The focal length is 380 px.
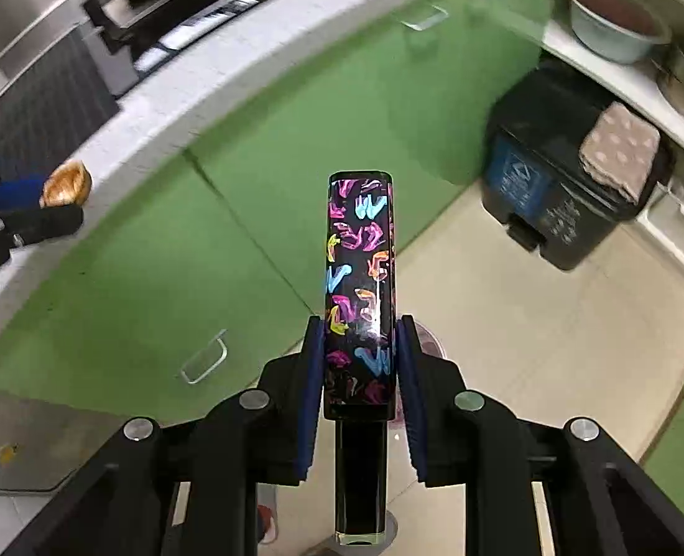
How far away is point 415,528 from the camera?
31.01 inches

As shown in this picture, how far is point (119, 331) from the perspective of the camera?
0.448 m

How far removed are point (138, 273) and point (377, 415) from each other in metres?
0.387

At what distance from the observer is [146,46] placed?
34.4cm

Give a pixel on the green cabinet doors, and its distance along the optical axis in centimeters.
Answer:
(246,180), 43.3 centimeters

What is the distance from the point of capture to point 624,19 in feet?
1.999

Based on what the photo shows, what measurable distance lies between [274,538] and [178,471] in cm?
101.7

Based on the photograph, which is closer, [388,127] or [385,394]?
[385,394]

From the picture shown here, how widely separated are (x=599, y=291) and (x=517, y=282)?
261 mm

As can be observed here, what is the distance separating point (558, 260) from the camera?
36.88 inches

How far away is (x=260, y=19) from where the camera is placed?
33.1cm

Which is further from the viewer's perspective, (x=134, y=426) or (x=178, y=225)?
(x=178, y=225)

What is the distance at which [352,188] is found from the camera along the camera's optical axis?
0.125m

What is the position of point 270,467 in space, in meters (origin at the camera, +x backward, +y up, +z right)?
(-0.067, -0.037, -0.014)

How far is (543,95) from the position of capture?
2.431 ft

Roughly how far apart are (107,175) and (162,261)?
157 millimetres

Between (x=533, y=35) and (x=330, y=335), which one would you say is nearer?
(x=330, y=335)

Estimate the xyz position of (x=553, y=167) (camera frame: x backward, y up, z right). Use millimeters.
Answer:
(-682, 219, 438)
